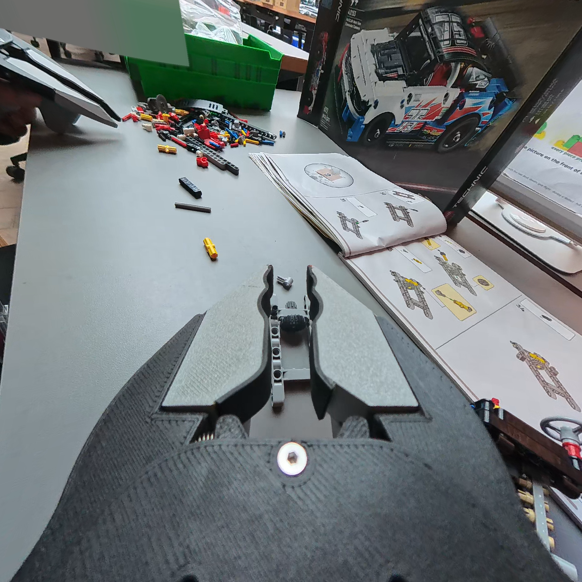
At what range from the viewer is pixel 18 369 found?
5.84 inches

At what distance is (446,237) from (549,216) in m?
0.125

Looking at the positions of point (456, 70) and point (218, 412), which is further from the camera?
point (456, 70)

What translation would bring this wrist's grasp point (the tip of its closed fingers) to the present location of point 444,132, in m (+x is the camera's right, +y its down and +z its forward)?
(0.210, -0.202, 0.180)

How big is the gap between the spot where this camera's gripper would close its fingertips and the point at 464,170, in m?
0.317

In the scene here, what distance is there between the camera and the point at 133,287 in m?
0.201

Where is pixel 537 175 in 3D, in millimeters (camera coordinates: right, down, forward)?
(340, -160, 338)

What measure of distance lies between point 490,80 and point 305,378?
15.31 inches

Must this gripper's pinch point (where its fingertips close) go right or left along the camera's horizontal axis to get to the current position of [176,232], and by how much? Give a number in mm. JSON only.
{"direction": "left", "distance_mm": 118}

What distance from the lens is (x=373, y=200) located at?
37.0 cm

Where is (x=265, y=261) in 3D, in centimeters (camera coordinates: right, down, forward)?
(-2.6, -3.1, 25.2)

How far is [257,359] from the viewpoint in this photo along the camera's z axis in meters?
0.076

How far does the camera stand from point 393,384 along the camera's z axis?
7.0 centimetres

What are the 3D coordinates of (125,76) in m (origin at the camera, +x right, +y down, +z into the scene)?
(-0.358, -0.464, 0.528)

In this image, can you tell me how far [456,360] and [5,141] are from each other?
595 millimetres

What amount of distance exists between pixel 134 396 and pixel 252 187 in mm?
326

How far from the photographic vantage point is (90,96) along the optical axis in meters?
0.329

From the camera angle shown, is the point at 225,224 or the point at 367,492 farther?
the point at 225,224

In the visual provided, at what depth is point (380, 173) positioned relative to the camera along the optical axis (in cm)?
43.8

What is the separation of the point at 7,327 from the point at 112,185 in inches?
7.44

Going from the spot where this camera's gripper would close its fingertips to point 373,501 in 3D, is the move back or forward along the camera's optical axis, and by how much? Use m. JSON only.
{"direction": "back", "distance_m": 0.109}

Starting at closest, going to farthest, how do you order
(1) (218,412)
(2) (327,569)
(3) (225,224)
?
(2) (327,569)
(1) (218,412)
(3) (225,224)

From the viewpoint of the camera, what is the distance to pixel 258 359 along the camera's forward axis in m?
0.076

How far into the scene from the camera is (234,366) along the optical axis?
7.4cm

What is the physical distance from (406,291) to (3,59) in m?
0.495

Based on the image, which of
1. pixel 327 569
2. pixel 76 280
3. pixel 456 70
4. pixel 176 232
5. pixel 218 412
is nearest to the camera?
pixel 327 569

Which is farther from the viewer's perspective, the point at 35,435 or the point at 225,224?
the point at 225,224
